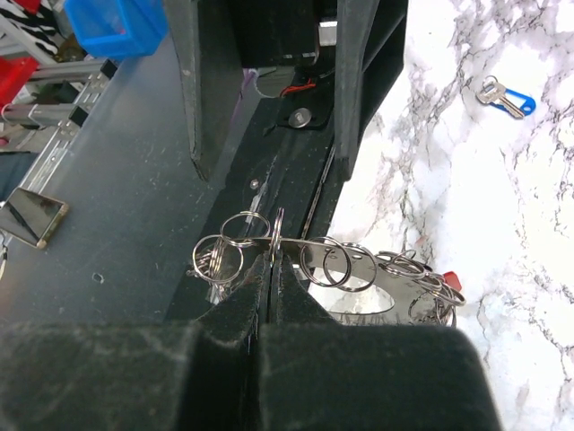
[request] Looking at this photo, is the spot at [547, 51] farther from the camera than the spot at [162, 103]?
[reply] no
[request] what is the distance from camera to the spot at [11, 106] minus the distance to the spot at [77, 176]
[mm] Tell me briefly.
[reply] Around 172 millimetres deeper.
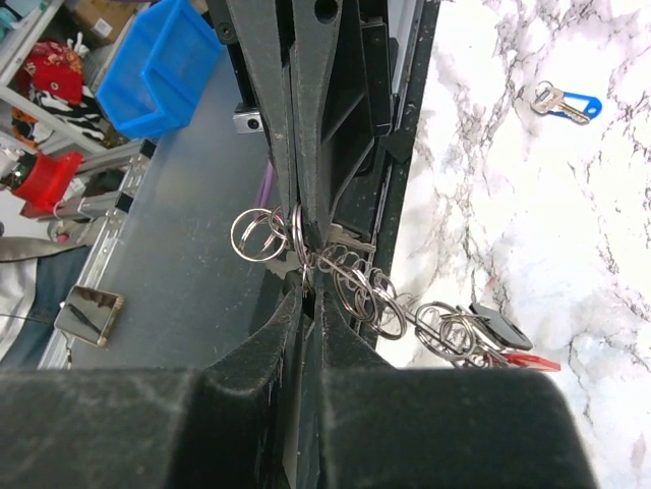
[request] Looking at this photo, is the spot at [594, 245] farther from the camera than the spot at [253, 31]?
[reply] yes
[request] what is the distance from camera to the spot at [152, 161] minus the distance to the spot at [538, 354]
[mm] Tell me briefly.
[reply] Around 467 millimetres deeper.
